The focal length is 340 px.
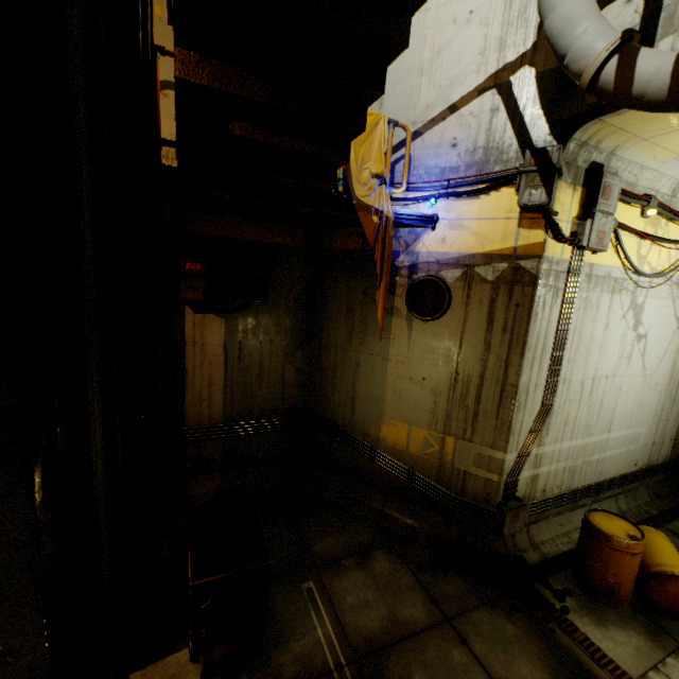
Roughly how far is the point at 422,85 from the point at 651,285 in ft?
19.0

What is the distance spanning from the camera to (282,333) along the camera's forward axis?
290 inches

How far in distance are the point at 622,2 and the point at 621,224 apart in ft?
9.59

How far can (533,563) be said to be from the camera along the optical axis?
612cm

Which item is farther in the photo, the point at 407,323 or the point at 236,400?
the point at 236,400

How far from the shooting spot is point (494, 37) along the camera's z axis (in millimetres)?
5219

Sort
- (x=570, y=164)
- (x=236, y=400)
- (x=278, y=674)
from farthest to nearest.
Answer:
1. (x=236, y=400)
2. (x=570, y=164)
3. (x=278, y=674)

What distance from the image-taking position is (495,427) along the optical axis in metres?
5.86

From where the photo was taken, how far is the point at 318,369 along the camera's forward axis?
765 centimetres

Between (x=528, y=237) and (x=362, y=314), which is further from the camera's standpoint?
(x=362, y=314)

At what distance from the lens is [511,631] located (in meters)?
4.88

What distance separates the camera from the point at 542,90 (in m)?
4.99

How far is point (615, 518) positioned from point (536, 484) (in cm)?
120

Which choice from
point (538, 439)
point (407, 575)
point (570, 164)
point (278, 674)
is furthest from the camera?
point (538, 439)

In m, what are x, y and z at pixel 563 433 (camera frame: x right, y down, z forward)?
(4.23, 1.77, 6.40)

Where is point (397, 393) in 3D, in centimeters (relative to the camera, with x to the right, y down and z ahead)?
(115, 106, 673)

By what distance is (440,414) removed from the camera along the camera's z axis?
633 centimetres

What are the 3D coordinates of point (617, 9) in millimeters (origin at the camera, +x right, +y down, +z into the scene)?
(3461, -4107, 4219)

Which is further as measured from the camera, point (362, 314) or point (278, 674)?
point (362, 314)

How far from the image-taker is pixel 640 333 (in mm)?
6809

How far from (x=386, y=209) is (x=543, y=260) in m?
2.56

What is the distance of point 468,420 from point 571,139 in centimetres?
460

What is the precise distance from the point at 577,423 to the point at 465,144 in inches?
218
